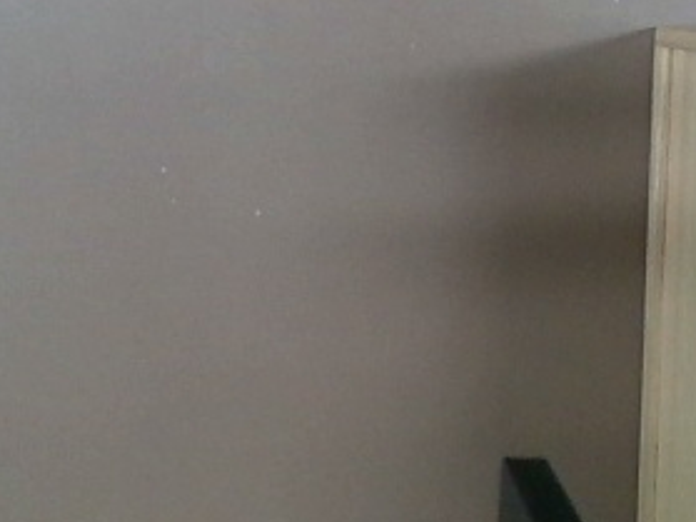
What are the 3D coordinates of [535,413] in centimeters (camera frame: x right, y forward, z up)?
(12.2, 66.4, -9.8)

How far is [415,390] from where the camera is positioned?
657mm

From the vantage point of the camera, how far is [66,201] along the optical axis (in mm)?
615

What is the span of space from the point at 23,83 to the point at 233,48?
5.34 inches

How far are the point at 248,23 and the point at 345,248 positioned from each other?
156 millimetres

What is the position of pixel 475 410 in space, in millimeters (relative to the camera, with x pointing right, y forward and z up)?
(82, 662, -97)

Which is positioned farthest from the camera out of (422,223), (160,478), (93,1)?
(160,478)

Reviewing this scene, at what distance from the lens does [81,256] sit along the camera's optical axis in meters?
0.62

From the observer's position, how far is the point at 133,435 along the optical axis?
66.0 centimetres

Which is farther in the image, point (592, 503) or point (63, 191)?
point (592, 503)

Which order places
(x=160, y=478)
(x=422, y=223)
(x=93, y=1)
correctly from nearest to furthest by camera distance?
(x=93, y=1) → (x=422, y=223) → (x=160, y=478)

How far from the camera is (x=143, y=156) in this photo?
1.996 feet

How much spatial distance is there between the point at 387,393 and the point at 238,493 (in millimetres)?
124

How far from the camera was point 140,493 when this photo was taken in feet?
2.20

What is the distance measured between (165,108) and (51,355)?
184 mm

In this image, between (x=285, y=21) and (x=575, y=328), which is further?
(x=575, y=328)

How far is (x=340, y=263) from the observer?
0.63m

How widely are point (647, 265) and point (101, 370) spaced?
0.36 metres

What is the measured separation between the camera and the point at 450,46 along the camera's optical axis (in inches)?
23.49

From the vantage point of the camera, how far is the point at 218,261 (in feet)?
2.06

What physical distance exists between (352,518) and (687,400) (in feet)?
0.77

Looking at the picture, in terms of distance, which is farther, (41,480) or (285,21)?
(41,480)

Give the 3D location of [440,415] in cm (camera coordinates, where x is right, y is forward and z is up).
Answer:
(6.0, 66.2, -10.1)
